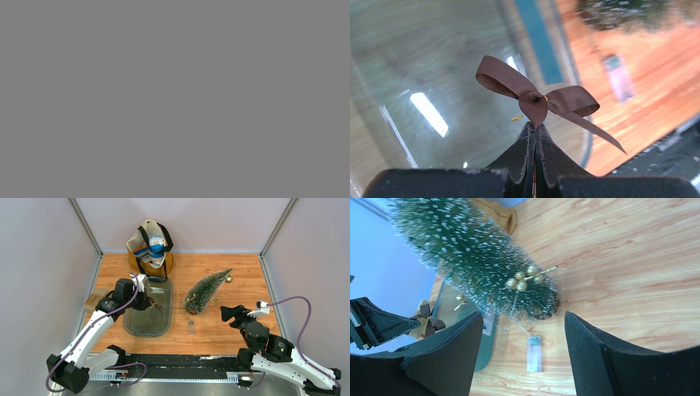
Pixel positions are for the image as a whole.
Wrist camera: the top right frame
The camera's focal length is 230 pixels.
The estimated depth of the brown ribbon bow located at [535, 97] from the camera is 15.0 centimetres.
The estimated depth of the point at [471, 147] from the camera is 31.6 centimetres.
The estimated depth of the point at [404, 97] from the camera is 29.0 centimetres.
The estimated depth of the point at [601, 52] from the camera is 36.7 centimetres.
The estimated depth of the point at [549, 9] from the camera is 25.0 centimetres.
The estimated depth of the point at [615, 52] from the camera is 37.5 centimetres.
